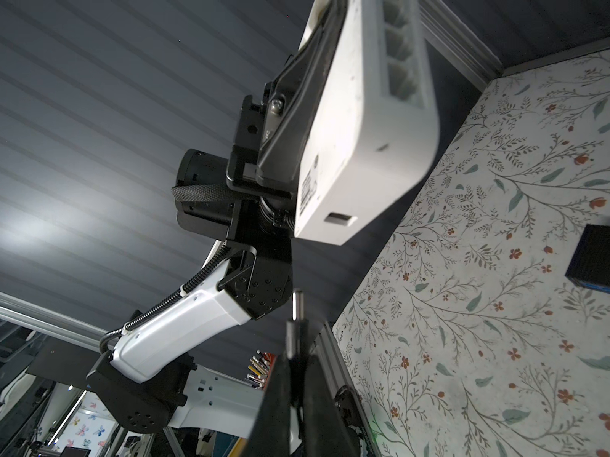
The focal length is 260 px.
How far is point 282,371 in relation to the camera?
82mm

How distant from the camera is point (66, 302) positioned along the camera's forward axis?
61.5 cm

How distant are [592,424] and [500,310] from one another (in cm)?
13.5

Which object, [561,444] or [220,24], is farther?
[220,24]

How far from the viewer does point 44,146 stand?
515 millimetres

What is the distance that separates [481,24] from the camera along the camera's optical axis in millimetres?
547

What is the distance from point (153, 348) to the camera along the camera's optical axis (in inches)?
12.04

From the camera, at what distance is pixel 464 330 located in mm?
411

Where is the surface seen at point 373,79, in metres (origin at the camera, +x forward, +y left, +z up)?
(0.066, -0.017, 0.036)

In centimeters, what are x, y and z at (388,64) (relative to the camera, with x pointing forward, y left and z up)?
(7.1, -2.3, 4.3)

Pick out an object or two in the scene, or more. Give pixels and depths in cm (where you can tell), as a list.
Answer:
- small black barrel plug [297,316]
- white plastic network switch [365,119]: 6.2 cm

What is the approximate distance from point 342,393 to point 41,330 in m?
0.711

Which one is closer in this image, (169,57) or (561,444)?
(561,444)

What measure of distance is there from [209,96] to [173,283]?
16.92 inches

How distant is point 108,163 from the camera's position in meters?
0.545

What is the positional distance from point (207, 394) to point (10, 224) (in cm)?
58.2

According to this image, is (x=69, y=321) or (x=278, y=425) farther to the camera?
(x=69, y=321)

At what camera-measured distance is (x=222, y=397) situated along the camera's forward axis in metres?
0.384
